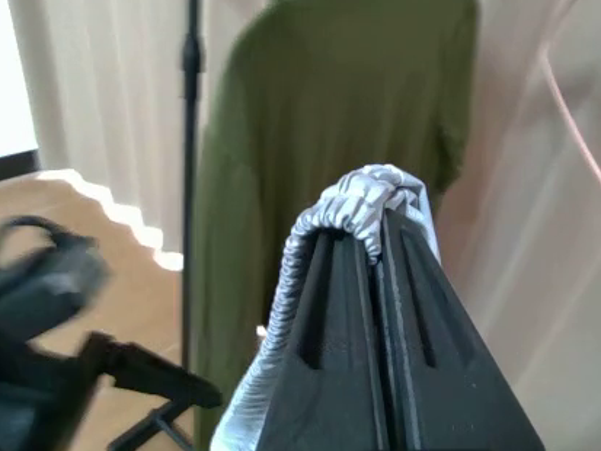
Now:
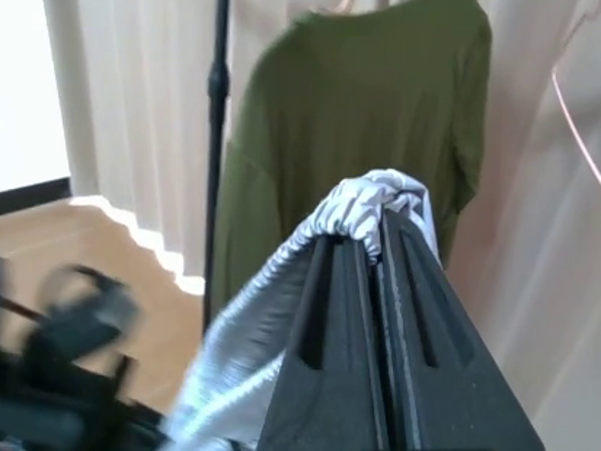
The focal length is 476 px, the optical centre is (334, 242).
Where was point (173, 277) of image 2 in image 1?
[152, 253]
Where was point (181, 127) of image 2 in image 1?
[152, 99]
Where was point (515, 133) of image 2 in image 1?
[502, 109]
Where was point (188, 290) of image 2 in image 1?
[167, 266]
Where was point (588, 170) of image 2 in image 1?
[575, 149]
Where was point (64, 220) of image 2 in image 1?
[32, 195]
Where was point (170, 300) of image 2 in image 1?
[149, 277]
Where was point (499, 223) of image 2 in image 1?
[484, 201]
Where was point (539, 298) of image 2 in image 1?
[522, 276]
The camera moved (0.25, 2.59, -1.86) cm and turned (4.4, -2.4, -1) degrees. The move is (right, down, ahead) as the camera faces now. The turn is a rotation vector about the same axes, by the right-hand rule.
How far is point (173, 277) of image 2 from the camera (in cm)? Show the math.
Match in image 1: (152, 253)
Lens distortion: small
With the camera's turn undone = (152, 253) rotated by (-4.4, 2.4, 1) degrees = (173, 286)
Disparity in y = 286 - 277 = 9 px, too small to triangulate
Depth ≈ 137.0 cm
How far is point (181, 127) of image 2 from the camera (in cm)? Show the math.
Match in image 1: (152, 99)
Lens distortion: small
With the camera's turn undone = (152, 99) rotated by (-4.4, 2.4, 1) degrees = (180, 137)
Disparity in y = 137 - 127 = 10 px
Pixels from centre = 137 - 242 = -105 px
Depth = (focal length · move down - pixels from centre · move ahead) / disparity = (476 · 2.59 - (-105) · (-1.86)) / 10 = (1232.84 - 195.3) / 10 = 1037.54 / 10 = 103.8 cm
